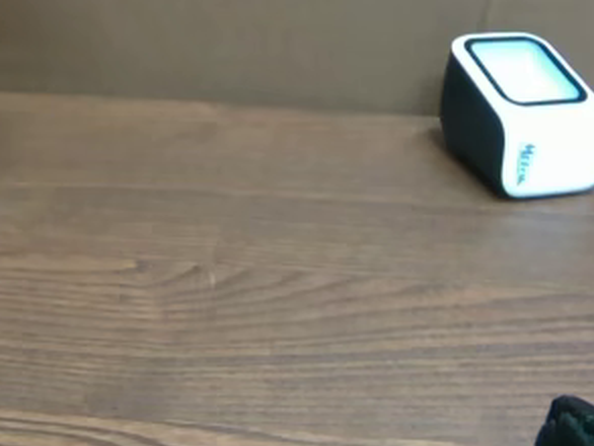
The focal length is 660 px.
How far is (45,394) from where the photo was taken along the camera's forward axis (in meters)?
0.306

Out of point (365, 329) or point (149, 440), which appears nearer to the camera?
point (149, 440)

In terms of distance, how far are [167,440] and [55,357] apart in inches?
3.06

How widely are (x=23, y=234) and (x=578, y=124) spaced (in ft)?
1.286

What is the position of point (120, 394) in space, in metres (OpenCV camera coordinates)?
(-0.085, 0.082, 0.312)

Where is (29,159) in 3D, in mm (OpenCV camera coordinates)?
(-213, -50, 500)

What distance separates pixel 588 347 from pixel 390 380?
0.381 feet

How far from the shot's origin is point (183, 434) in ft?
0.976

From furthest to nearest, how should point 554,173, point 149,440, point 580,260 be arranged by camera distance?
point 554,173 → point 580,260 → point 149,440

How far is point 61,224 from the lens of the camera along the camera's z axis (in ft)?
1.403

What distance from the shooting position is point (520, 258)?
442 millimetres

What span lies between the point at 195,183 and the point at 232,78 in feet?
0.564

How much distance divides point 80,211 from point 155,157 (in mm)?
95

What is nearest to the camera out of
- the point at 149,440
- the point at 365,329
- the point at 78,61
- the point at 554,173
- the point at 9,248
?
the point at 149,440

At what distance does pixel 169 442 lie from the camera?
11.55 inches

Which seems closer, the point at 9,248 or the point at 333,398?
the point at 333,398

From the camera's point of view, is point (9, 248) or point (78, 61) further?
point (78, 61)

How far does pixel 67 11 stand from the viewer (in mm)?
585

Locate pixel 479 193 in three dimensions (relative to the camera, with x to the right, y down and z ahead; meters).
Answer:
(0.134, -0.023, 0.511)

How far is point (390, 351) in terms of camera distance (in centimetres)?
35.9

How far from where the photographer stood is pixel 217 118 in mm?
591

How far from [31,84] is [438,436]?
0.509 meters

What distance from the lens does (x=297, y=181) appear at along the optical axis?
0.504 m
